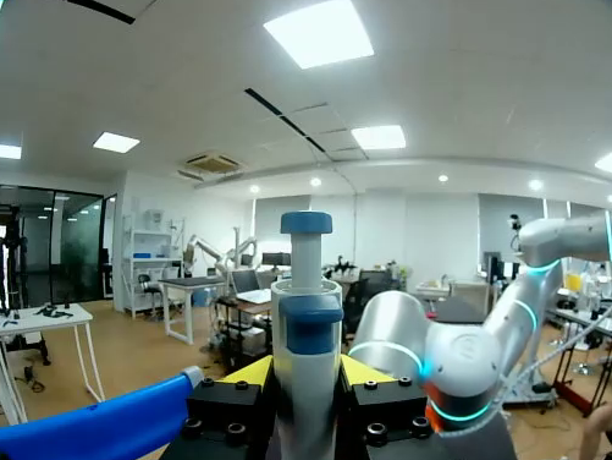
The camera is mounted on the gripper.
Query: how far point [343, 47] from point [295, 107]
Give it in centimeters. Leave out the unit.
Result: 106
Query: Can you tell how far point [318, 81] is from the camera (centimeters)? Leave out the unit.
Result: 201
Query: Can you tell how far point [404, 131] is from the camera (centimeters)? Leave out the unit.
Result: 279
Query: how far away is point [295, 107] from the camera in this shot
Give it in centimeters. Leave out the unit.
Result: 248
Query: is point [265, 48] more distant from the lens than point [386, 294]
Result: yes
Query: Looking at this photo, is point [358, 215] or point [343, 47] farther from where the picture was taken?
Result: point [358, 215]
